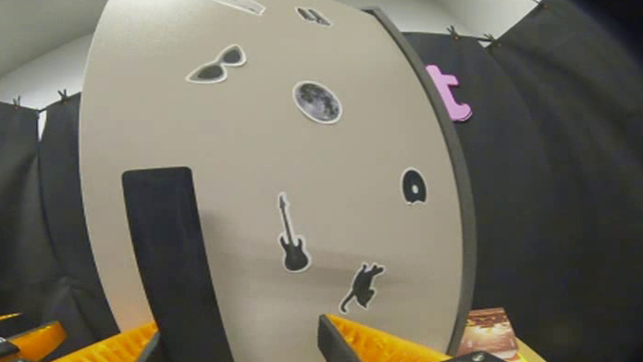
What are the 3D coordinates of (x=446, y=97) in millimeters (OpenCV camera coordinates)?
(449, -327, 928)

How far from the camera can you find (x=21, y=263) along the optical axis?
503mm

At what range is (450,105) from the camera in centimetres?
92.0

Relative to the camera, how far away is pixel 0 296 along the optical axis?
1.386 feet

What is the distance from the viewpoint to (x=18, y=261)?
0.50 metres

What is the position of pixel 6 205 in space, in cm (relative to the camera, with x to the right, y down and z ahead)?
(-95.5, 5.3, 51.1)

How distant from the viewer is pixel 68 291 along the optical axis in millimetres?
584

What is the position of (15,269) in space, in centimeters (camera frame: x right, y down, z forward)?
(-90.6, 29.0, 48.3)

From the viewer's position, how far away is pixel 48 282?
54.4 cm

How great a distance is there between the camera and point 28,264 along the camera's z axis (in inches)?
20.33

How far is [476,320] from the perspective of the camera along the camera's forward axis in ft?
1.93

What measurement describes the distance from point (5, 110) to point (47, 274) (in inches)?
27.54

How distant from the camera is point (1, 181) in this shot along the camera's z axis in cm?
51.5
